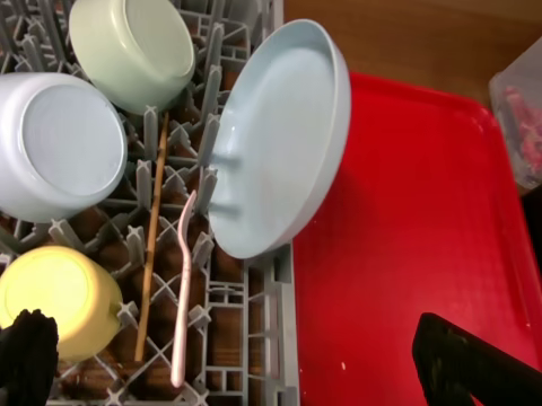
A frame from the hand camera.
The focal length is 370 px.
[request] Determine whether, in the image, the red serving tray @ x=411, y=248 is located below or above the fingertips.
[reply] above
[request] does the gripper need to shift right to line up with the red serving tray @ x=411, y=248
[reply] yep
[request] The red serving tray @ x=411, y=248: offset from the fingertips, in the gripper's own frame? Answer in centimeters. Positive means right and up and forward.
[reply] (+19.4, -14.9, +26.9)
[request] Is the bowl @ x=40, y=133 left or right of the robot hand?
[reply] left
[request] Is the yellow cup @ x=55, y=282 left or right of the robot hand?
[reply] left
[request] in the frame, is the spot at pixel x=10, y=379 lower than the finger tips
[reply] yep
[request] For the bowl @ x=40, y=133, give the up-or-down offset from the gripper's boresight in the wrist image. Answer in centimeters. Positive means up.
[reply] +0.8
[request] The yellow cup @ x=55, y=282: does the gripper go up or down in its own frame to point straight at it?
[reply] down
